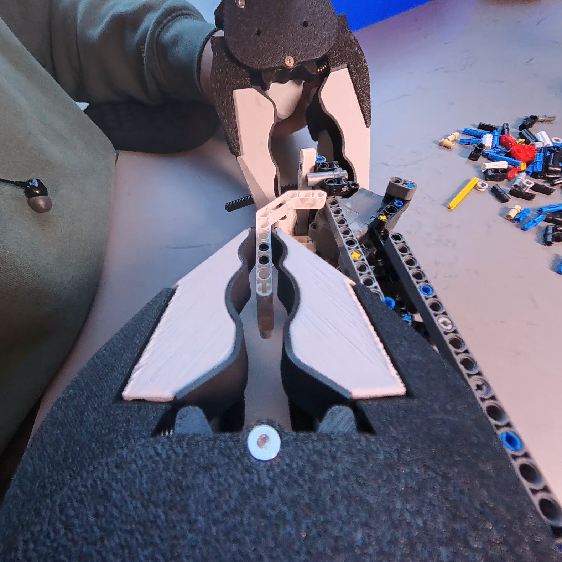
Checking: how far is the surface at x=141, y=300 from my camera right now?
208 mm
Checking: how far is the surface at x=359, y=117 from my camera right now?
184 mm
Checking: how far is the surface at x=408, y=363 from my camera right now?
74 mm
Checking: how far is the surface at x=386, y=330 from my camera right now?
82 mm
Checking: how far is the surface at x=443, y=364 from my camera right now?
74 mm
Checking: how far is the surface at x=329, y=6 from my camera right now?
166 mm
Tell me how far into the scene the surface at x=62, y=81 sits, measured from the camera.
286 mm
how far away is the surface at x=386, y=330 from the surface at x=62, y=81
409 mm
